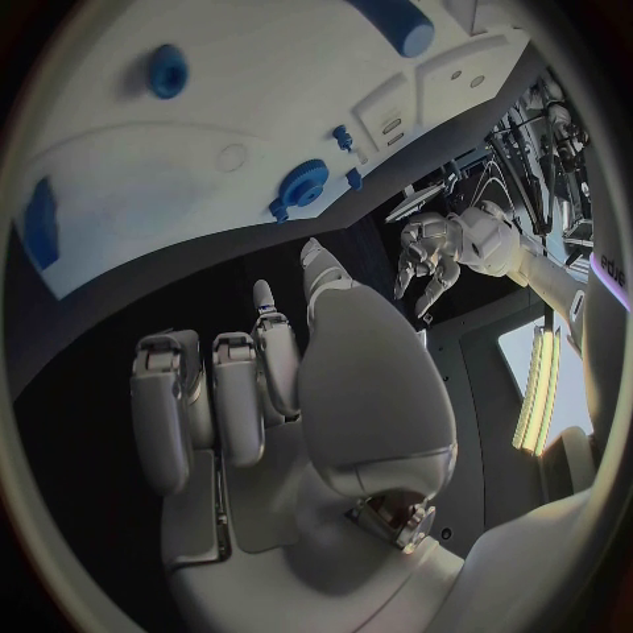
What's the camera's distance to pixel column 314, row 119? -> 10.7 centimeters
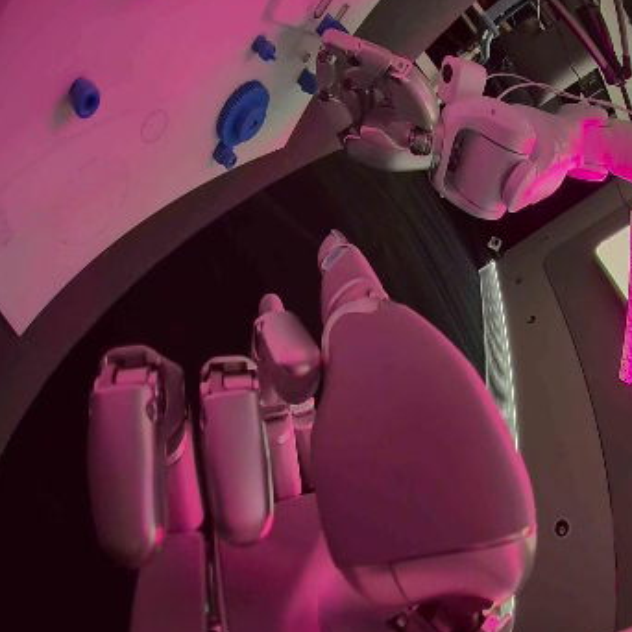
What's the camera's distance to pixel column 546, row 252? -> 185.9 centimeters
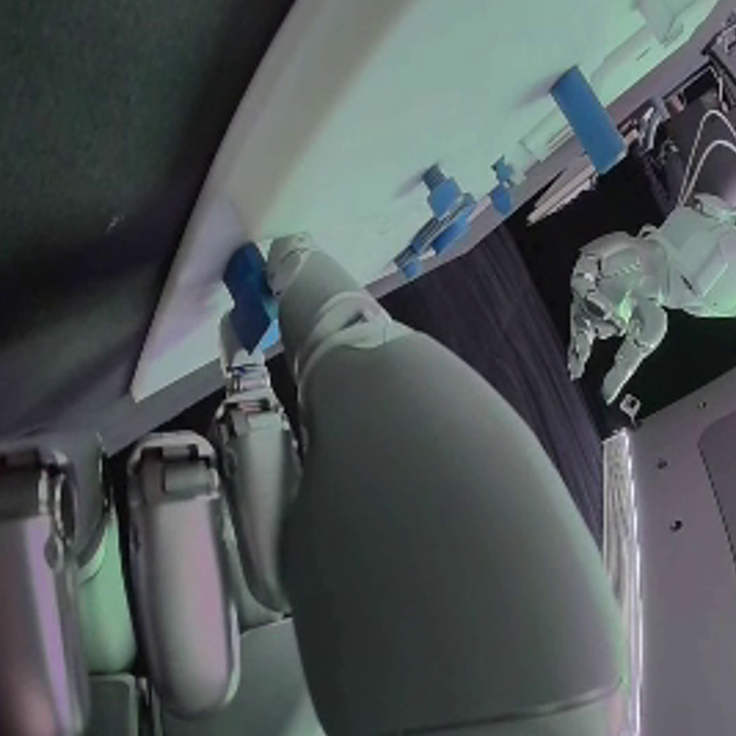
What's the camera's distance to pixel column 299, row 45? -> 6.3 centimeters
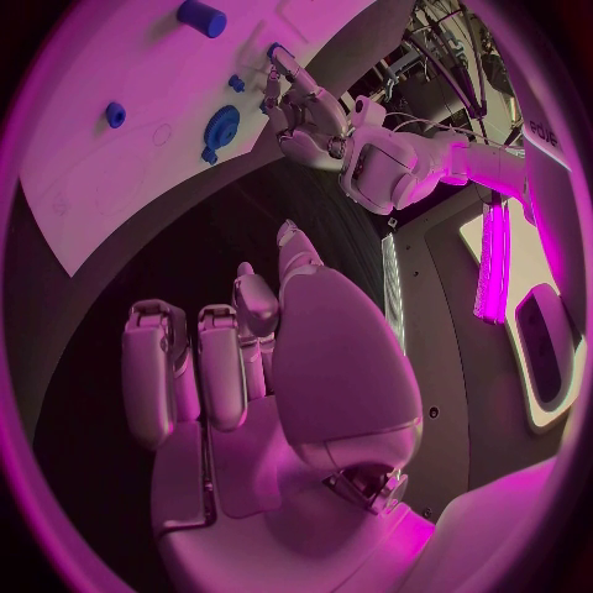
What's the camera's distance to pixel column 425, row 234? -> 199.9 centimeters
